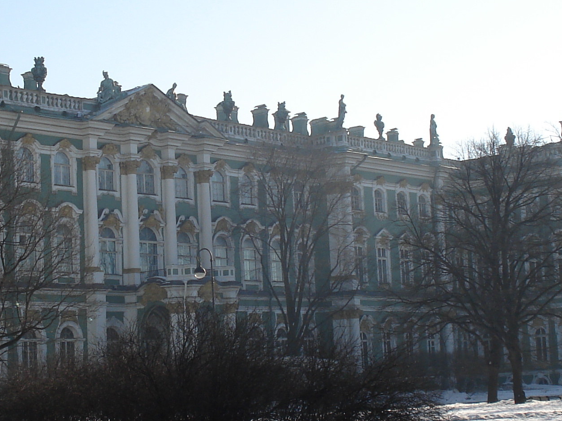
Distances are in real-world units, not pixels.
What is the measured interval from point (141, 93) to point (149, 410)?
42.4m

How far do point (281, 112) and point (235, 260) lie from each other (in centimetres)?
1154

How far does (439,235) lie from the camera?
52.2 m

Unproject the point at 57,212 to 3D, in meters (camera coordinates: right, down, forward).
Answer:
(-9.16, 0.09, 46.86)

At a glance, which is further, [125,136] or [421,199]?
[421,199]

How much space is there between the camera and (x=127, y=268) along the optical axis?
177 ft

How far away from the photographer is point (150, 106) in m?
56.4

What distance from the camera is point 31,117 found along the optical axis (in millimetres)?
51149

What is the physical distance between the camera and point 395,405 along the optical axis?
14.9 m

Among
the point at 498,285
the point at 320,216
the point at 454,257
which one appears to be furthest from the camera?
the point at 320,216

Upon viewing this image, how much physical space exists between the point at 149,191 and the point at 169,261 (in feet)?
11.9

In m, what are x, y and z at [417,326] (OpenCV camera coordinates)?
(6.05, 5.18, 52.09)

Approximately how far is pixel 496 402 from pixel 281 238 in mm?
15607

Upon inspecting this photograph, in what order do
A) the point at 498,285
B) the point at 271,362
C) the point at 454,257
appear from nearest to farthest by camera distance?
the point at 271,362 → the point at 498,285 → the point at 454,257

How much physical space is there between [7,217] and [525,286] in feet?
64.5

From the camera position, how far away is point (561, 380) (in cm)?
6728

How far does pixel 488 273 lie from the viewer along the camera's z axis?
44.4m

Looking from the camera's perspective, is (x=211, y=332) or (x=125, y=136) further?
(x=125, y=136)

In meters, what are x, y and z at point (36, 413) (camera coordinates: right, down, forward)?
(-3.29, 2.74, 15.39)

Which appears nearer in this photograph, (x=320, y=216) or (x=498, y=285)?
(x=498, y=285)

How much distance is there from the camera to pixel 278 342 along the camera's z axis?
626 inches

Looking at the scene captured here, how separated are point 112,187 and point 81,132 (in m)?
3.17

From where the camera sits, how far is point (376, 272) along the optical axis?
66.3 metres
